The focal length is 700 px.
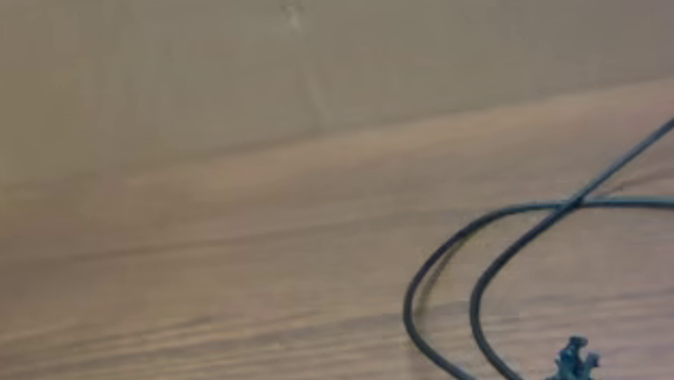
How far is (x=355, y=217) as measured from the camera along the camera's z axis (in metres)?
0.522

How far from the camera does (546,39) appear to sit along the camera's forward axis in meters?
0.595

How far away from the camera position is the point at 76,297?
0.515 m

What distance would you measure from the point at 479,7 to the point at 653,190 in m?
0.204

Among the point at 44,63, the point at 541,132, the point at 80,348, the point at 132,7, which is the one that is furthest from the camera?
the point at 44,63

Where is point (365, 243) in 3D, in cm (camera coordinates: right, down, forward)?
(1.7, 3.6, 49.2)

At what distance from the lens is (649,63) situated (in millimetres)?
594

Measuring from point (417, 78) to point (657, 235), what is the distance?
253mm

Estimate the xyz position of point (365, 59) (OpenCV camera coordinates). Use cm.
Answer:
(2.3, -11.6, 62.4)

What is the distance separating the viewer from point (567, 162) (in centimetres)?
52.0

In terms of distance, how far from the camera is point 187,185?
0.639 meters

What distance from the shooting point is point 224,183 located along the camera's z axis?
0.624 m

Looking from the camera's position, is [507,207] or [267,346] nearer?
[267,346]

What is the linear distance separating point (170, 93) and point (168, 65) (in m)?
0.029

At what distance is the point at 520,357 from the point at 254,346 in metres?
0.147

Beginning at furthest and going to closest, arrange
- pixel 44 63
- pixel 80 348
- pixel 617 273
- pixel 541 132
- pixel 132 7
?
pixel 44 63 → pixel 132 7 → pixel 541 132 → pixel 80 348 → pixel 617 273

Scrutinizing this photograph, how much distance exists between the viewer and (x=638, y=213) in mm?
455

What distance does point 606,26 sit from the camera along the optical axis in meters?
0.583

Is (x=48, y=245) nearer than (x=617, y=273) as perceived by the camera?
No

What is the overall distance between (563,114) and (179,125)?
1.136 ft

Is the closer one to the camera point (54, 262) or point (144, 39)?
point (54, 262)

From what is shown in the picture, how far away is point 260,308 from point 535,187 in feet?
0.663

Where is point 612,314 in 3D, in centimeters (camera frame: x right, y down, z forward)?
(13.5, 6.2, 38.7)
